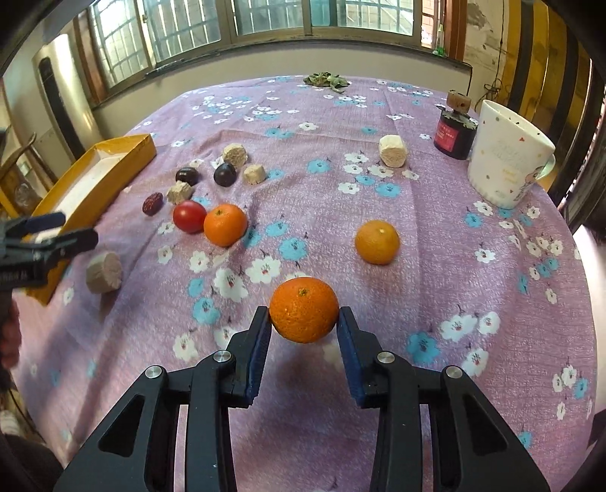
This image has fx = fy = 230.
Prompt: Which of these two is further from the camera: the mandarin near <303, 309>, the tomato near <189, 216>? Tell me briefly.
Response: The tomato, I'd say.

Prompt: camera to the floral-clothed counter near <435, 235> distance pls
(in cm) Tell me briefly.
Response: About 17.7 cm from the camera.

Prompt: Checking: how far is pixel <456, 203> from my camera right now, in cm? Tell me briefly.
Response: Approximately 19.8 cm.

Prompt: what is the distance from camera to the floral tablecloth near <435, 265> minus the distance to pixel <191, 382>
(in cm) Tell me briefly.
Response: My estimate is 9.5 cm.

Prompt: what is distance between the mandarin near <303, 309> and the floral-clothed counter near <435, 235>
(in cm) Tell me briefly.
Response: Around 14.2 cm.

Prompt: From where this photo was taken, how far away is pixel <294, 299>, in cm? Tell me briefly.
Response: Somewhere near 10.5 cm.

Prompt: Answer this for the image: pixel <377, 251> closer to the camera than pixel <419, 235>?
Response: yes

Prompt: Tell me the distance from the viewpoint to pixel <417, 214>. (in cm) Tell me briefly.
Response: 19.2 cm or so.

